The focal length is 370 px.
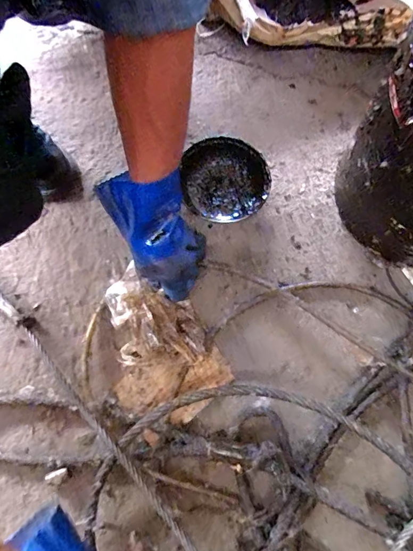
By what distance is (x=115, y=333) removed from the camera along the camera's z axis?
0.561m

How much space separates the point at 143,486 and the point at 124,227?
333 millimetres

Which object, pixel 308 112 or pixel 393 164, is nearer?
pixel 393 164

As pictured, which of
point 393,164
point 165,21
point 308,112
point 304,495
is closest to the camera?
point 165,21

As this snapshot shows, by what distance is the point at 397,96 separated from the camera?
38.9 cm

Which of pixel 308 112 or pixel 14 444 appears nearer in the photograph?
pixel 14 444

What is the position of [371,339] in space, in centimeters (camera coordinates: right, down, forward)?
(24.8, 9.6, 55.5)

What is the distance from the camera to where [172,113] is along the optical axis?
37.6 cm

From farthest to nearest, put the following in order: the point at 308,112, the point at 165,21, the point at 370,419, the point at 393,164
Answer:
the point at 308,112
the point at 370,419
the point at 393,164
the point at 165,21

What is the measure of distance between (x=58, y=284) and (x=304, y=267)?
1.278ft

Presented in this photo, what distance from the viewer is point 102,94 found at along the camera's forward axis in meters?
0.692

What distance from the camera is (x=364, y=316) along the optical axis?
567 mm

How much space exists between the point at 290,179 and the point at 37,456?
574 millimetres

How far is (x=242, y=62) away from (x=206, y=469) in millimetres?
711

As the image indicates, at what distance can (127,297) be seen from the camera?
0.539 metres

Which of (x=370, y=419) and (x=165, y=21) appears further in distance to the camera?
(x=370, y=419)

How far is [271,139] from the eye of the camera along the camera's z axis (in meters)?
0.662

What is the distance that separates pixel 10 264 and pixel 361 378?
572mm

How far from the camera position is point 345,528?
1.615 feet

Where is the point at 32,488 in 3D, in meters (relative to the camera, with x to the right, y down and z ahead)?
(-0.241, 0.296, 0.510)

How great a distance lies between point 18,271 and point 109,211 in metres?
0.215

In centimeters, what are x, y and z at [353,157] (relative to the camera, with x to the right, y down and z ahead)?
(20.9, -16.7, 52.5)

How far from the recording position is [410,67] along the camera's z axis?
35.8cm
